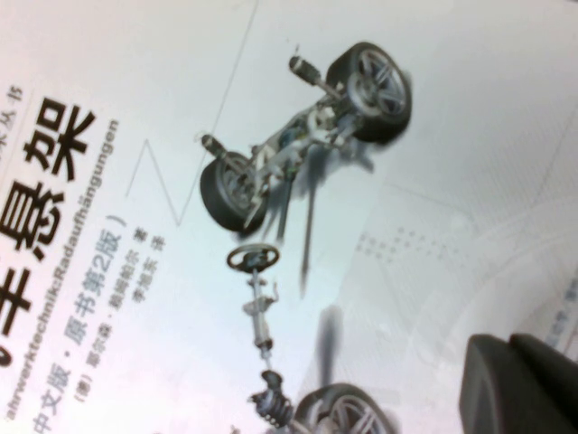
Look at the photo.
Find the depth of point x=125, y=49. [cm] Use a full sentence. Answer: The depth of point x=125, y=49 is 16.5 centimeters.
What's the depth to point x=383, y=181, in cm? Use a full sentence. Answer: In this image, the depth of point x=383, y=181 is roughly 14.0 centimeters.
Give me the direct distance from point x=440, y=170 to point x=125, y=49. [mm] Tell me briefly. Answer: Straight-line distance, point x=440, y=170 to point x=125, y=49: 99 millimeters.
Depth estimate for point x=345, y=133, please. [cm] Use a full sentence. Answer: Seen from the camera, point x=345, y=133 lies at a depth of 14.4 centimeters.
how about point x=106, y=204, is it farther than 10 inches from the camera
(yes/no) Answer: no
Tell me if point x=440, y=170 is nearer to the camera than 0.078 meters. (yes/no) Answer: no
